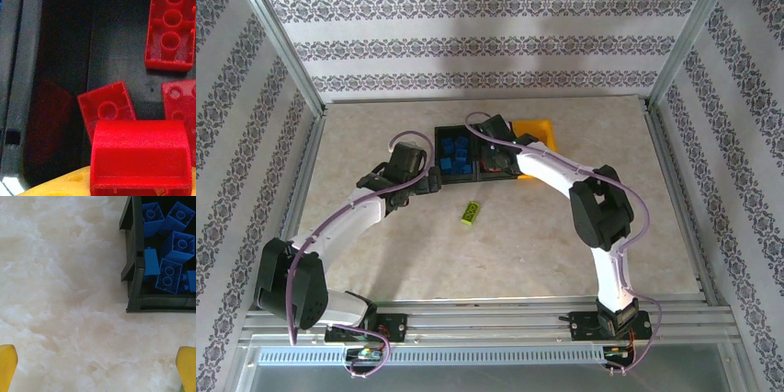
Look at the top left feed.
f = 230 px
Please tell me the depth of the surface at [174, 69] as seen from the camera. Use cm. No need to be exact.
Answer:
15 centimetres
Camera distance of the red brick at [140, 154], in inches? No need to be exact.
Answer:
3 inches
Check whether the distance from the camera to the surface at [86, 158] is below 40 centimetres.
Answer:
yes
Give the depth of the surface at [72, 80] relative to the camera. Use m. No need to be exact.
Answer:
0.15 metres
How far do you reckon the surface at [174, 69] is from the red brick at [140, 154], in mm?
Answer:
102 millimetres
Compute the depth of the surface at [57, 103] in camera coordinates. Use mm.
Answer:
131 millimetres
